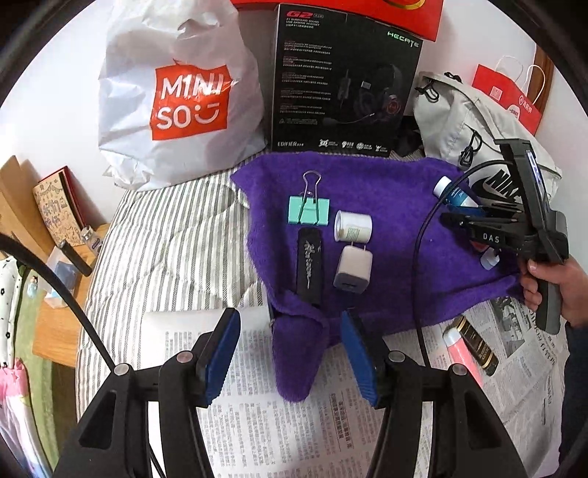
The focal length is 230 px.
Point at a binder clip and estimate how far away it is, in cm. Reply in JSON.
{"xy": [307, 208], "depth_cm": 22.6}
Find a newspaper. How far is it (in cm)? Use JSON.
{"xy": [256, 434], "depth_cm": 12.1}
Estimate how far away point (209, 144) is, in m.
0.226
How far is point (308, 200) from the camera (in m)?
0.225
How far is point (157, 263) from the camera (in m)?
0.201
